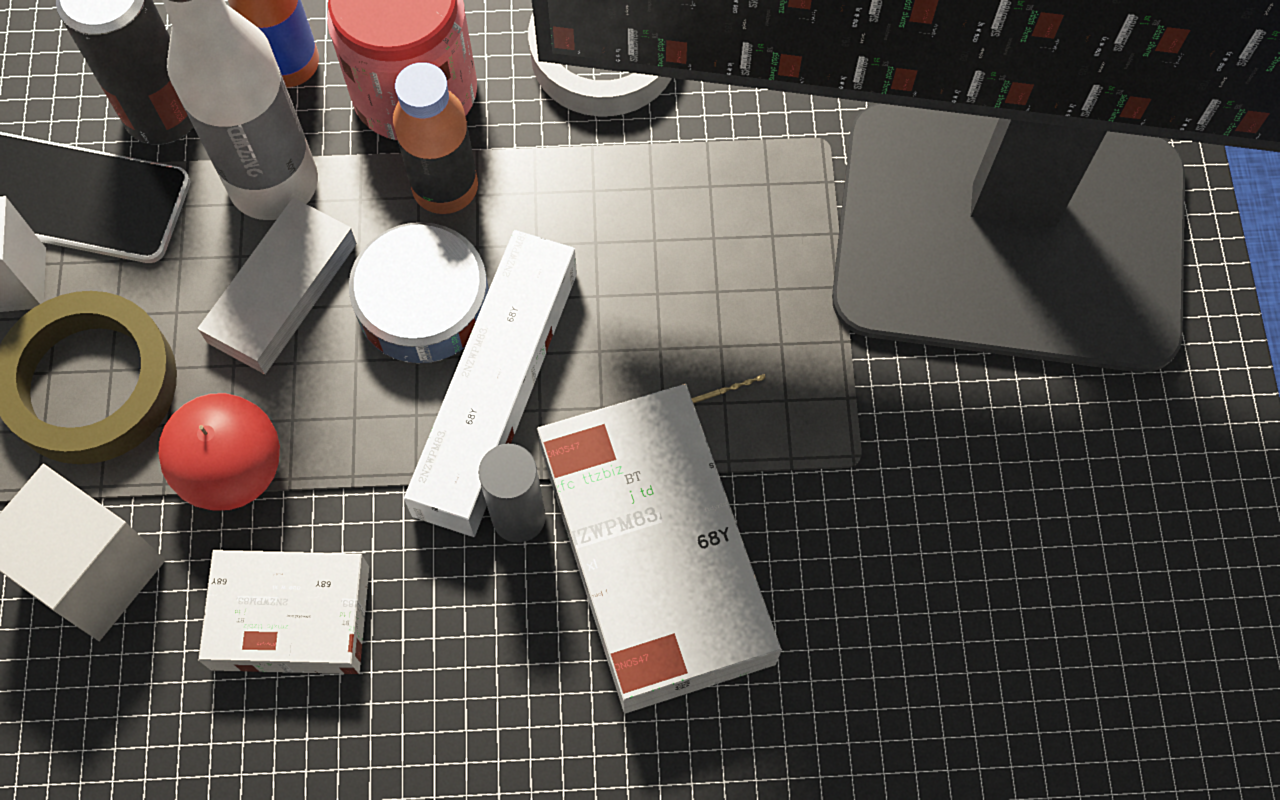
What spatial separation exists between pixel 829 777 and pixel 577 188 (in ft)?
1.339

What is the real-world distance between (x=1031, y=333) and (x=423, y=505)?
391mm

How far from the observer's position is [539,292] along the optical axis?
947mm

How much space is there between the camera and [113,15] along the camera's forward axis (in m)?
0.909

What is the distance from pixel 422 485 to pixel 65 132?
37.0 centimetres

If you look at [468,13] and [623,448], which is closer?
[623,448]

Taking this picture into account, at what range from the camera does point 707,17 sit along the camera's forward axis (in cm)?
82.1

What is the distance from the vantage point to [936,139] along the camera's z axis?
1.017m

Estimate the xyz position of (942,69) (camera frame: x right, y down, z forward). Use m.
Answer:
(0.164, -0.179, 0.834)

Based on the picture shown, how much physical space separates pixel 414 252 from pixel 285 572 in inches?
8.38

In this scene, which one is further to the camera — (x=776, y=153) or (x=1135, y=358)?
(x=776, y=153)

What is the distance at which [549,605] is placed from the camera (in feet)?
3.005

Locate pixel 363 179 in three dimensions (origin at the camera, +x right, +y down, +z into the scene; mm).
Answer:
(-183, -146, 1018)

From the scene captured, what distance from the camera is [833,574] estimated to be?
923 mm

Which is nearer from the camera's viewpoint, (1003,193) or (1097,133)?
(1097,133)

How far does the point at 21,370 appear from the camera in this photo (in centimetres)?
94.9

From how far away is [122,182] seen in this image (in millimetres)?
1008
